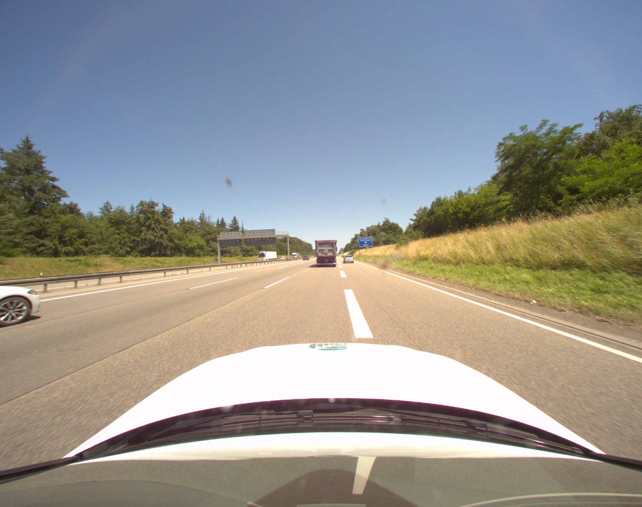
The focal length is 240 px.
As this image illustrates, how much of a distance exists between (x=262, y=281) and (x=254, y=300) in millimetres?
6805

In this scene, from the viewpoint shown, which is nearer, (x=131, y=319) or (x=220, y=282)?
(x=131, y=319)

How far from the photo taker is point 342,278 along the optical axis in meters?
15.4

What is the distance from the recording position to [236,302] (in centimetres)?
781

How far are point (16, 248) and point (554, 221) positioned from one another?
237ft

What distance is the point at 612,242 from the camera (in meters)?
7.15

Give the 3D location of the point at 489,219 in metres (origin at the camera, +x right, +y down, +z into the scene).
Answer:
(20.83, -4.14, 30.53)

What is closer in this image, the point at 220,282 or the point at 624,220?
the point at 624,220

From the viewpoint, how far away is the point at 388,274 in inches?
697

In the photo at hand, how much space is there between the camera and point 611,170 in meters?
16.9

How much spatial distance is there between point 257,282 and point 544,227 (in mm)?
14253

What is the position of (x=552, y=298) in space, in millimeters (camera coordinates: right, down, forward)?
(6058, 1228, 6414)

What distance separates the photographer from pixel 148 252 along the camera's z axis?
2608 inches

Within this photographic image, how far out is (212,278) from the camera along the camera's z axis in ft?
56.0

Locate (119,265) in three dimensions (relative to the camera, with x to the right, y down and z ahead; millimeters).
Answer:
(-34777, 2222, 40457)

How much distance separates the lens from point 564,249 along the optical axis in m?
8.16

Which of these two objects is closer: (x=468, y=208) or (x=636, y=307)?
(x=636, y=307)

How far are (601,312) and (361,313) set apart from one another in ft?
16.7

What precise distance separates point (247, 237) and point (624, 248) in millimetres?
72056

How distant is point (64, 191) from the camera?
5898 centimetres

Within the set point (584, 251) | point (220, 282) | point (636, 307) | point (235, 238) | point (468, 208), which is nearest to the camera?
point (636, 307)

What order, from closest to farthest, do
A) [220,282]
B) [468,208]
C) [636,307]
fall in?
1. [636,307]
2. [220,282]
3. [468,208]

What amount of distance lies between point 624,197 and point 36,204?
91.4 meters
